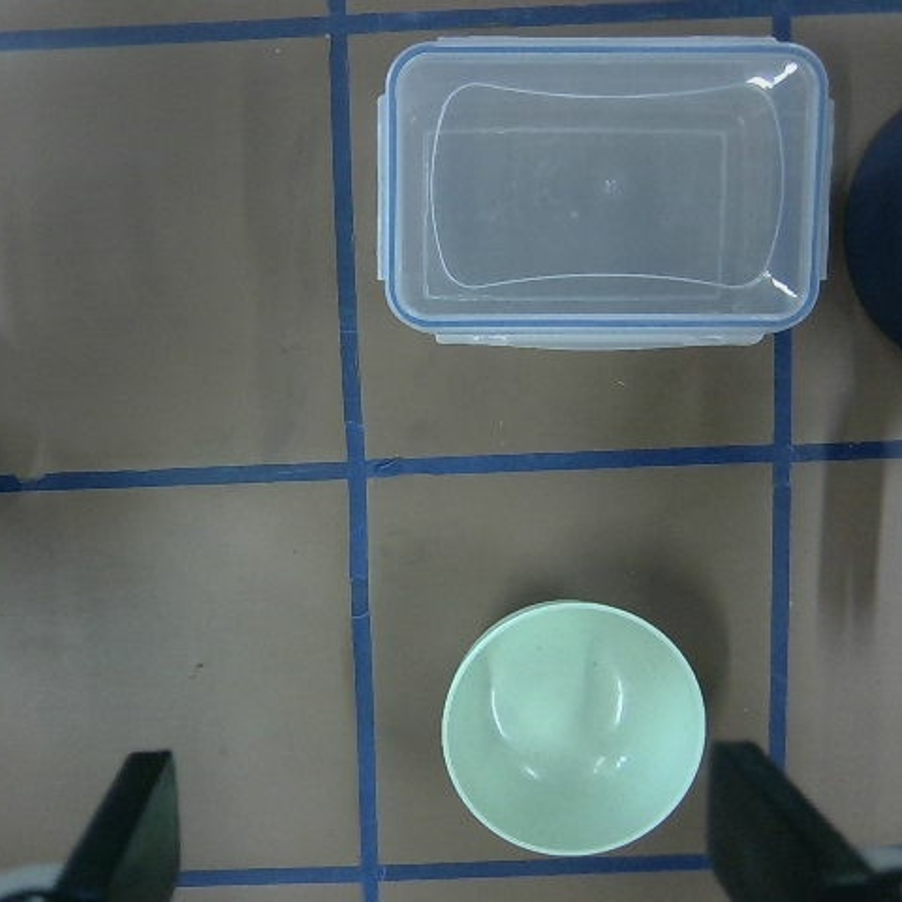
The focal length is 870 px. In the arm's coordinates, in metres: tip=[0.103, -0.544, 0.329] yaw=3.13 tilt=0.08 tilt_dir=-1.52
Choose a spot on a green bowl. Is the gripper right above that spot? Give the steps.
Green bowl: pixel (577, 724)
Going straight down, the gripper lands at: (399, 532)
Offset right in the image ≈ 0.099 m
Offset up in the image ≈ -0.113 m
Image right, in the arm's axes = (cos(yaw), sin(yaw)) = (cos(3.13), sin(3.13)) = (-1.000, 0.012)
Image up, in the arm's axes = (-sin(yaw), cos(yaw)) = (-0.012, -1.000)
Move = offset right * image right + offset up * image up = 0.099 * (-1.000, 0.012) + (-0.113) * (-0.012, -1.000) = (-0.098, 0.114) m
Goal = tip + move = (0.103, -0.544) + (-0.098, 0.114) = (0.005, -0.430) m
Distance to move = sqrt((-0.098)^2 + 0.114^2) = 0.150 m
Lined up (within 0.02 m)? 0.150 >= 0.02, so no
